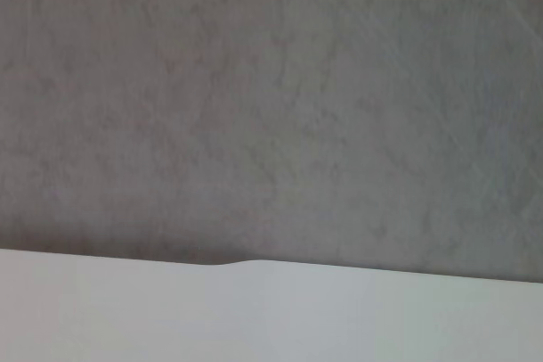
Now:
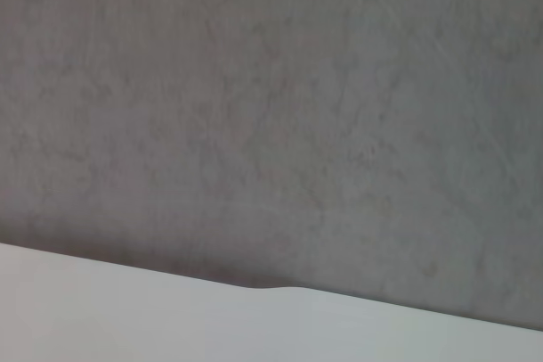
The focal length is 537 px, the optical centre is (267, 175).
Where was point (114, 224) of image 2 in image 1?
[71, 215]
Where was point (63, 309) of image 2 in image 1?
[25, 302]
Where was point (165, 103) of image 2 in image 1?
[110, 91]
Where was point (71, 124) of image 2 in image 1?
[17, 119]
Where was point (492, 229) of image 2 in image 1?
[434, 186]
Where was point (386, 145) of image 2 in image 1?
[329, 115]
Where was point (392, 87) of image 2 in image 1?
[329, 58]
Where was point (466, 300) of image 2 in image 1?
[417, 255]
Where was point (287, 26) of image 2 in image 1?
[223, 5]
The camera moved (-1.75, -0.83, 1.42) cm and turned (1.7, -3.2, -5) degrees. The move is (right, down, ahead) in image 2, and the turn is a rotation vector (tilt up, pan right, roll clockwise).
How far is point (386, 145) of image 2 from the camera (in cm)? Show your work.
Match in image 1: (329, 115)
Lens distortion: small
Corrected for the turn = (329, 115) rotated by (-1.7, 3.2, 5) degrees = (364, 138)
Shift in x = 364 - 386 = -22 px
Pixels from centre = 364 - 267 = 97 px
Depth = (focal length × move right - pixels from centre × move ahead) / shift = (537 × (-1.75) - 97 × 1.42) / (-22) = (-939.75 - 137.74) / (-22) = -1077.49 / (-22) = 49.0 cm
